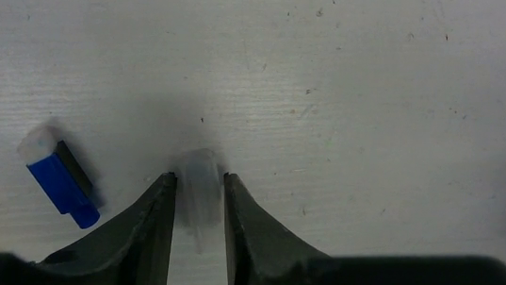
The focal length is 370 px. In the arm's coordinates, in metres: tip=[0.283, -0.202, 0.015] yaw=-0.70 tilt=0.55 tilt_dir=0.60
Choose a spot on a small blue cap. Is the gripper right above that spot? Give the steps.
Small blue cap: pixel (52, 174)
Spot straight below the gripper: (202, 175)
Gap right in the picture: about -0.054 m
Gap up in the picture: about 0.011 m
Picture right, in the arm's axes = (cos(yaw), sin(yaw)) = (cos(-0.70), sin(-0.70)) = (0.765, -0.644)
Picture up, in the arm's axes = (-sin(yaw), cos(yaw)) = (0.644, 0.765)
Move = gap right * picture right + gap up * picture up = -0.054 * (0.765, -0.644) + 0.011 * (0.644, 0.765) = (-0.034, 0.043) m
New position = tip + move = (0.283, -0.202) + (-0.034, 0.043) = (0.249, -0.159) m
Length of the move = sqrt((-0.034)^2 + 0.043^2) = 0.055 m
Lined up (within 0.02 m)? 0.055 >= 0.02, so no
